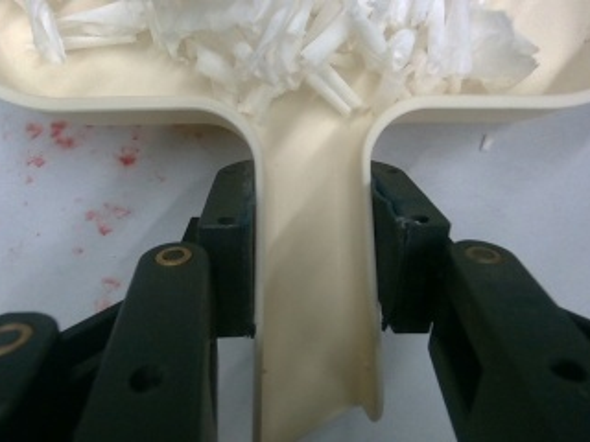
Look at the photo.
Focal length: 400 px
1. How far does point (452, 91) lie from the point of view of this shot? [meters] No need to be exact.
0.10 m
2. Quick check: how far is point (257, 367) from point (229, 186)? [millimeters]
40 mm
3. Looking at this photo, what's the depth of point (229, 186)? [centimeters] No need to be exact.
9 cm
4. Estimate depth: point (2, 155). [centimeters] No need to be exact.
11 cm
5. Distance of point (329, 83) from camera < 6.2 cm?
no
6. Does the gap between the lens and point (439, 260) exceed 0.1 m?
no
